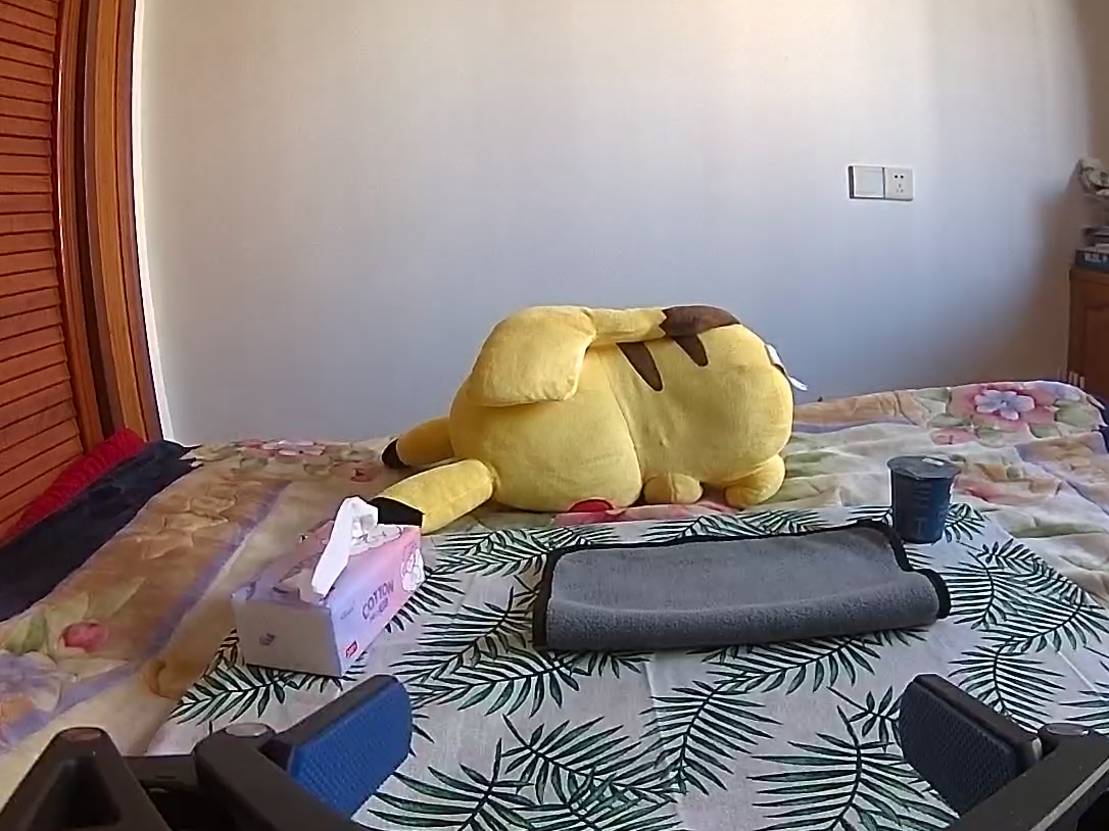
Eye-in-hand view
the depth move for the palm-leaf printed cloth at (654,718) to reach the dark blue cup, relative to the camera, is farther
Toward the palm-leaf printed cloth at (654,718), the dark blue cup must move in the image in this vertical direction: down.
The pink-and-white tissue box at (338,604) lies, in relation to the dark blue cup, on the left side of it in the image.
Carrying the yellow plush toy to the dark blue cup means a horizontal move to the right in the frame.
